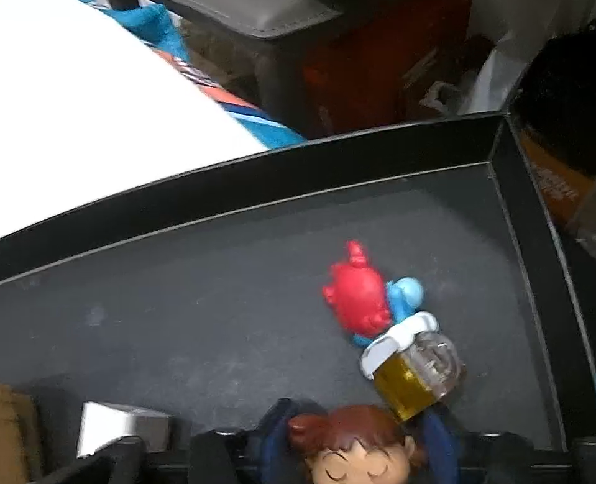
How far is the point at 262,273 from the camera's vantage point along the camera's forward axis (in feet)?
0.593

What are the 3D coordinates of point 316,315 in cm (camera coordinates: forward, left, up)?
(17.0, -0.7, -2.7)

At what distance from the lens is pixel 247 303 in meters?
0.177

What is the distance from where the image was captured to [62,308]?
195 millimetres

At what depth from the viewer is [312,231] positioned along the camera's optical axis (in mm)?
183

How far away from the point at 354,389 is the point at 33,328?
154 millimetres

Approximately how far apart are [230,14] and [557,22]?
0.331 m

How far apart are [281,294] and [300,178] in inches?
1.80

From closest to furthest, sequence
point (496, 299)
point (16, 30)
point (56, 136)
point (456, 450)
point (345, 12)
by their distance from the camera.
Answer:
1. point (456, 450)
2. point (496, 299)
3. point (56, 136)
4. point (345, 12)
5. point (16, 30)

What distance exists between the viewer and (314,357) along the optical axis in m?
0.165

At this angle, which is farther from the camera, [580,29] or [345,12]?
[580,29]

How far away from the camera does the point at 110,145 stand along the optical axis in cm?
23.5

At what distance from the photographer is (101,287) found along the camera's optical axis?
0.194m

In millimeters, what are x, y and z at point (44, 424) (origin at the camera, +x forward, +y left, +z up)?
(175, 118, -77)

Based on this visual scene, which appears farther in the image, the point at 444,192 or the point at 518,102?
the point at 518,102

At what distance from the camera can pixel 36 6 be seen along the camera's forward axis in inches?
13.77

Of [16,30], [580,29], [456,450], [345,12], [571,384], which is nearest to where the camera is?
[456,450]

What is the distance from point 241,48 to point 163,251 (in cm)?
18.5

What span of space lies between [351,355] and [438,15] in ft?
1.441

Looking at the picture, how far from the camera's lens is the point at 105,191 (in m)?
0.222

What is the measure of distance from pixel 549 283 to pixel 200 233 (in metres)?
0.137

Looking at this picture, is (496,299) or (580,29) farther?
(580,29)

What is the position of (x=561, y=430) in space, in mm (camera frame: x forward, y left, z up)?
(137, -94, -67)
